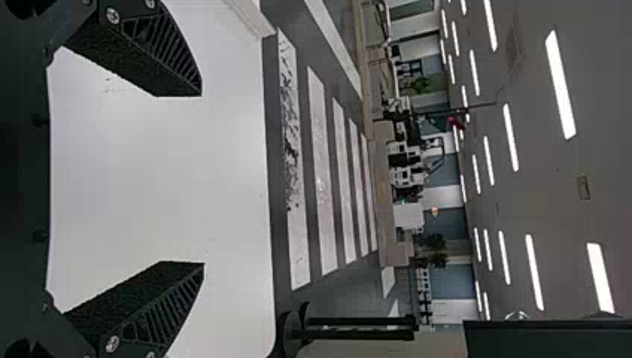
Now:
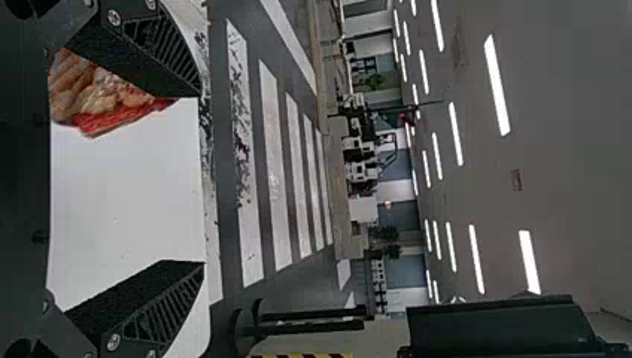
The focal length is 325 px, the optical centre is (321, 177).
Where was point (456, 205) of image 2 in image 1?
[509, 212]
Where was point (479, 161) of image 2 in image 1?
[537, 166]
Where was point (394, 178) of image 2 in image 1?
[441, 184]
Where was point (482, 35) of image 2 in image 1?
[542, 31]
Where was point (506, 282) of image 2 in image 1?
[570, 299]
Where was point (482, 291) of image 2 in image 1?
[541, 307]
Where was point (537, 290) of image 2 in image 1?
[611, 309]
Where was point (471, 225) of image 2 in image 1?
[528, 236]
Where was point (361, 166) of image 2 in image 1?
[406, 171]
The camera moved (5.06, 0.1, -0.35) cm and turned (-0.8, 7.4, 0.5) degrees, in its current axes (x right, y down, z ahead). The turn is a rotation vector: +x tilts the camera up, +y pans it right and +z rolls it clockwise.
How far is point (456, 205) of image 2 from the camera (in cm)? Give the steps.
In image 1: (509, 212)
Lens distortion: small
Corrected for the turn = (509, 212) rotated by (0.8, -7.4, -0.5) degrees = (457, 204)
Parallax in x = 457 - 456 = 1 px, too small to triangulate
Depth ≈ 708.2 cm
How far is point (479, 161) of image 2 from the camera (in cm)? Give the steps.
In image 1: (537, 166)
Lens distortion: small
Corrected for the turn = (537, 166) rotated by (0.8, -7.4, -0.5) degrees = (481, 161)
Parallax in x = 481 - 479 = 2 px, too small to triangulate
Depth ≈ 520.7 cm
